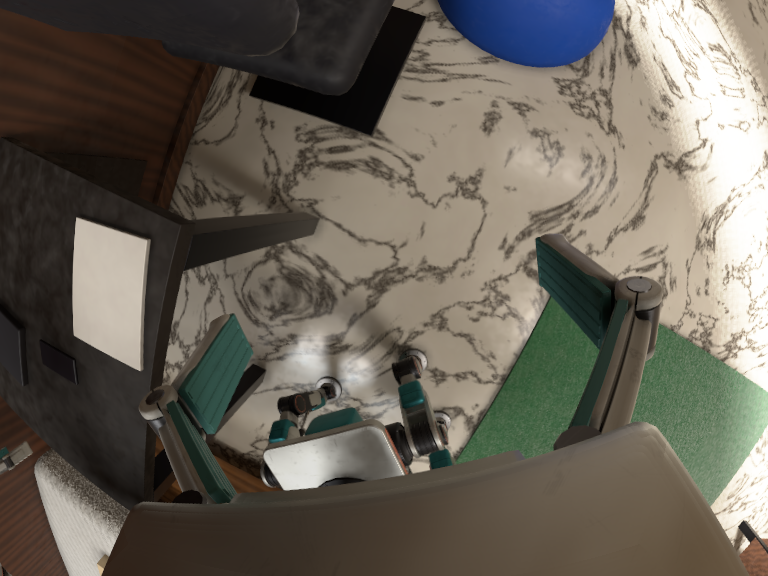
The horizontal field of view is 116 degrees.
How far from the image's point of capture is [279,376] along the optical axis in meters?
1.353

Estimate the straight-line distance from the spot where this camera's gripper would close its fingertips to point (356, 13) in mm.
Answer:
629

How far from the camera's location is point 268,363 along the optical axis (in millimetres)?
1346

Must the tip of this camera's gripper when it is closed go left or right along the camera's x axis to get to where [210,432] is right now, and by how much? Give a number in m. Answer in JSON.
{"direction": "left", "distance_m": 0.069}

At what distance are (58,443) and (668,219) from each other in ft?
6.464

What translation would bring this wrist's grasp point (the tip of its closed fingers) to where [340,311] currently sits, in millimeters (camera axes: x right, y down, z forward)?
(-148, 75, 1100)

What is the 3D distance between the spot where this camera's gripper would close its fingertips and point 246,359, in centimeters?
7.4

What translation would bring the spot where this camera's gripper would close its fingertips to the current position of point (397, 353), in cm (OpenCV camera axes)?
(4.5, 21.9, 111.0)

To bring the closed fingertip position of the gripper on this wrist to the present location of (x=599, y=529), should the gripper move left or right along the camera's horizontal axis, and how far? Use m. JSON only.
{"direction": "right", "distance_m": 0.025}

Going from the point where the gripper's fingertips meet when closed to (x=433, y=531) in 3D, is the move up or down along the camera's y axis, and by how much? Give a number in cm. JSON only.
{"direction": "down", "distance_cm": 2.7}

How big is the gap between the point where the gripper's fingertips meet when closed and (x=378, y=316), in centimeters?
109.3

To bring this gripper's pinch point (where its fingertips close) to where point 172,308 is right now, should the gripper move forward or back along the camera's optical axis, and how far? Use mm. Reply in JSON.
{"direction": "forward", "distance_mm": 360}

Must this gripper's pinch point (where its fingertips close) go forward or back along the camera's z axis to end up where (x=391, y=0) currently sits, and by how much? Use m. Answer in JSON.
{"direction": "forward", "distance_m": 0.400}

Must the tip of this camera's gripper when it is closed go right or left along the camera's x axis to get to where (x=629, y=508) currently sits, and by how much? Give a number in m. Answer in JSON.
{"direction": "right", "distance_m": 0.030}

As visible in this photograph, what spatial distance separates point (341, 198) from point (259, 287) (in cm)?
42.7

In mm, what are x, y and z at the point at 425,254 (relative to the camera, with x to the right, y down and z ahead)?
(133, -107, 1202)

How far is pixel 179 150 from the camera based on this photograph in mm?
1166

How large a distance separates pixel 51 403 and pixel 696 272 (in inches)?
80.04

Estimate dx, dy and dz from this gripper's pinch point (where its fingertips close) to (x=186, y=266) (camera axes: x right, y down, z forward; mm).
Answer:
(-305, -38, 357)

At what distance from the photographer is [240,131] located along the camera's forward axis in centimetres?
117.7
